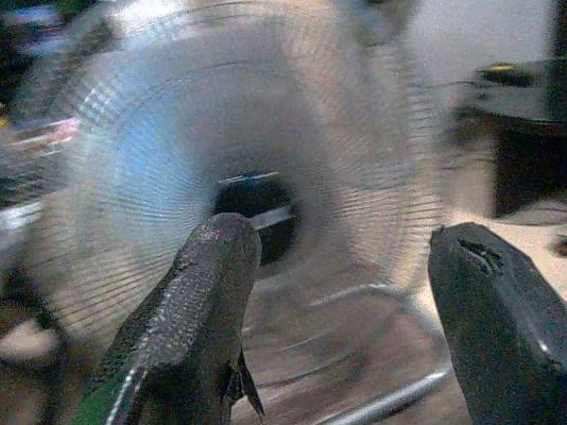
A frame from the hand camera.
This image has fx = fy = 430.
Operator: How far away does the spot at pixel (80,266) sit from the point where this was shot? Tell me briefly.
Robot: The distance from the camera to the spot at pixel (80,266) is 38.6 cm.
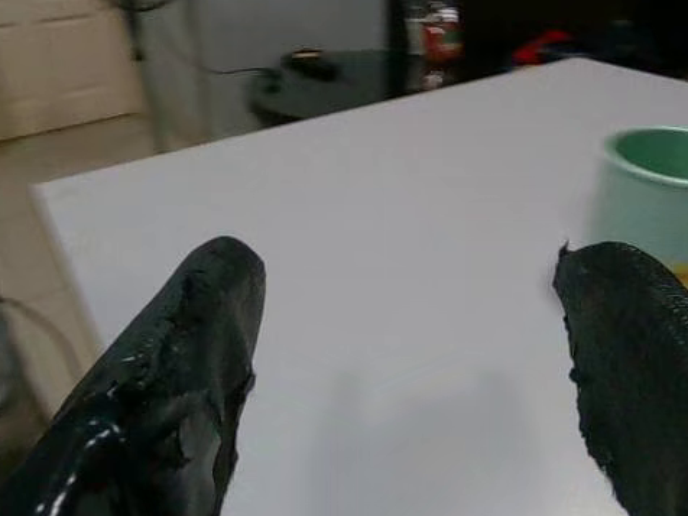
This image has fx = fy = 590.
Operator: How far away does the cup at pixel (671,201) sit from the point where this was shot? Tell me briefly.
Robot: The distance from the camera to the cup at pixel (671,201) is 27.7 cm.
